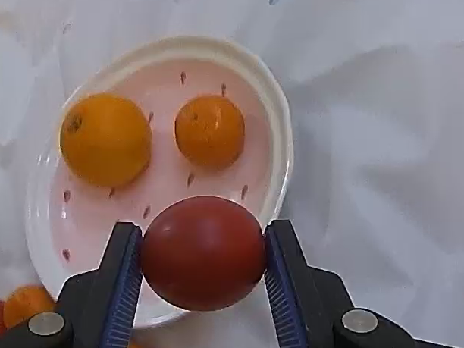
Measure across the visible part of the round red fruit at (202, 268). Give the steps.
Real span ≈ 2.9 cm
Edges: (202, 196), (202, 310)
Apparent span = 310 - 196 = 114 px
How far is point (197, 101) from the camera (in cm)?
28.2
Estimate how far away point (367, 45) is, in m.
0.254
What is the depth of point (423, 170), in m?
0.211
